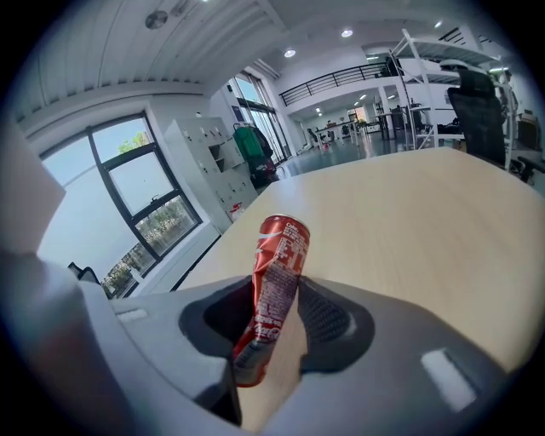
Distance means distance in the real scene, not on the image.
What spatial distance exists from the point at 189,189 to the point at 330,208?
2.017 meters

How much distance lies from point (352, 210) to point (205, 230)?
200.4cm

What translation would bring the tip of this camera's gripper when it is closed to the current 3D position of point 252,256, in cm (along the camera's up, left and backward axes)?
(-3.5, 4.7, -15.7)

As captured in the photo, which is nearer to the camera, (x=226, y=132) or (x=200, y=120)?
(x=200, y=120)

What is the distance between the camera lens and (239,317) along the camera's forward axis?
0.251 ft

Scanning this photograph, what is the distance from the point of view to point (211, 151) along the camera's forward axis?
61.99 inches

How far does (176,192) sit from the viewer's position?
64.95 inches

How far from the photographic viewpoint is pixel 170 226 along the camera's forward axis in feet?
5.314

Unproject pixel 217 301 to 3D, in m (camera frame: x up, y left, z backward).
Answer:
(-0.052, 0.036, -0.065)

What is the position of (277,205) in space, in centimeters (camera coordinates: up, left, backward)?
(3.3, 0.2, -43.4)

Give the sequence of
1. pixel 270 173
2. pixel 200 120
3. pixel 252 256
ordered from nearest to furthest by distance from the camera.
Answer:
pixel 252 256, pixel 200 120, pixel 270 173

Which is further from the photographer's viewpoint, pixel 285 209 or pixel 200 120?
pixel 200 120

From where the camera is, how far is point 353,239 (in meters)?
0.198

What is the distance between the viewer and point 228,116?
7.427 feet

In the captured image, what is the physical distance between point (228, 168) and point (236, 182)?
0.248 metres

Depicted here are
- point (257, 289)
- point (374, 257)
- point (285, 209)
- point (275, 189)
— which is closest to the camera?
point (257, 289)

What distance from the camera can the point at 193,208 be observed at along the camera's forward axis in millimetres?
1862

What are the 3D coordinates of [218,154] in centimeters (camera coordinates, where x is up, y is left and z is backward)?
(90.6, 88.2, -170.1)

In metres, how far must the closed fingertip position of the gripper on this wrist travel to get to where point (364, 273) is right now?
0.131

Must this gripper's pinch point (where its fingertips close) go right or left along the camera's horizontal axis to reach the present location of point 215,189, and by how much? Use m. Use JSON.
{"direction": "left", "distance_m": 0.797}

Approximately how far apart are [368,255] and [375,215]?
0.101 meters

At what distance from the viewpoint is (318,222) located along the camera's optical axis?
274 mm

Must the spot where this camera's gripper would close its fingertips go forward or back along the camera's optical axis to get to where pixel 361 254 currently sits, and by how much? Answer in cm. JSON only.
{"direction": "forward", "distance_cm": 6.3}

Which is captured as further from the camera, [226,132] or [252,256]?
[226,132]

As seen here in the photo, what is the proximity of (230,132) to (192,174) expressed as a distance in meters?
1.500

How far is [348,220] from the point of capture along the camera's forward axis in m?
0.239

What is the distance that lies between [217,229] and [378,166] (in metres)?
2.065
